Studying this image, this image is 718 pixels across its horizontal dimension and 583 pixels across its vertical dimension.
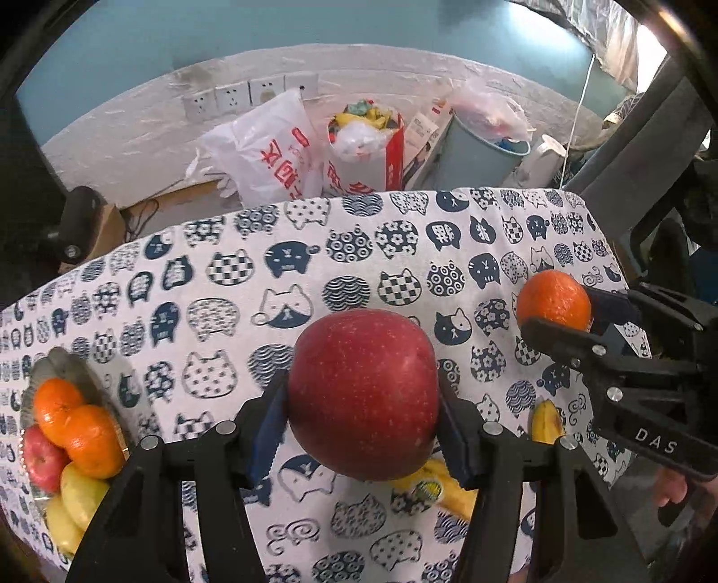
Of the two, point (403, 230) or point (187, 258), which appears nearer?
point (187, 258)

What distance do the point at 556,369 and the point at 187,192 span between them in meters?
0.976

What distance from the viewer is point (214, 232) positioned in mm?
223

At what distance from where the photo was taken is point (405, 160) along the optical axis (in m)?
0.689

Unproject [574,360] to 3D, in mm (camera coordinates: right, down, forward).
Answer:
(101, 27, 97)

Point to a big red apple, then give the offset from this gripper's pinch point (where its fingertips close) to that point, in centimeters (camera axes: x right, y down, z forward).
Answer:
(363, 390), offset (0.2, -0.7, -4.5)

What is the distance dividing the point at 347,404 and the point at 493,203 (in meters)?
0.292

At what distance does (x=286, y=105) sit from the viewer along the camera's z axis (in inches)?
20.13

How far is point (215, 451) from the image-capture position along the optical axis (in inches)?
2.44

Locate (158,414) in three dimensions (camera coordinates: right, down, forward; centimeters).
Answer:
(-15.5, 8.7, 16.1)

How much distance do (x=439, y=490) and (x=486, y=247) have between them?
0.768 feet

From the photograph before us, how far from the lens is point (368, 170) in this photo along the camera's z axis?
547 millimetres

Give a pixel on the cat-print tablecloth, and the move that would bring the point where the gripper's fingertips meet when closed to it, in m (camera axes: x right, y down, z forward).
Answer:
(269, 279), offset (-0.073, -0.054, 0.094)

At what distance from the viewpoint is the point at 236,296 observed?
8.32 inches

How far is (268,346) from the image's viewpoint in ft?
0.664

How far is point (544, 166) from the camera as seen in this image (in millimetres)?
724

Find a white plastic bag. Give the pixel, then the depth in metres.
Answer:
(269,148), 0.512 metres

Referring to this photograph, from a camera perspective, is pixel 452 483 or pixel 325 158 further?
pixel 325 158

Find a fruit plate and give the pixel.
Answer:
(95, 385)

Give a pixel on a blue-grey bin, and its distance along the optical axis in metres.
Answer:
(480, 148), 0.557 metres

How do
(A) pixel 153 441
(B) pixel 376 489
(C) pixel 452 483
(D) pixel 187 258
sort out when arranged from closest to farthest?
1. (A) pixel 153 441
2. (C) pixel 452 483
3. (B) pixel 376 489
4. (D) pixel 187 258

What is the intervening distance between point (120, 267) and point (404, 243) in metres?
0.291
